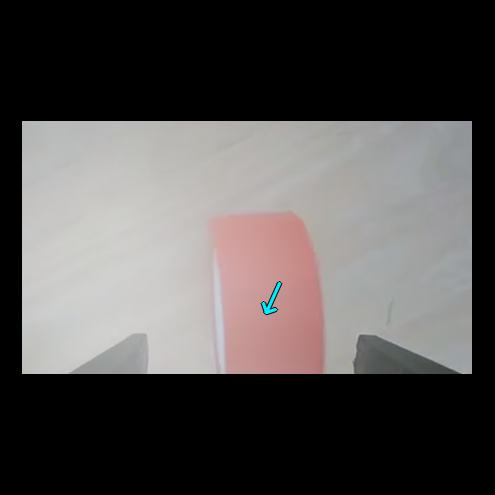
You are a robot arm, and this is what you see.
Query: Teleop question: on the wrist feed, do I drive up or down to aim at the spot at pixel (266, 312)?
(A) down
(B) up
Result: (B)
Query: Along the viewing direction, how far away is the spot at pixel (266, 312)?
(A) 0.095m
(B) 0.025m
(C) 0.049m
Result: (A)
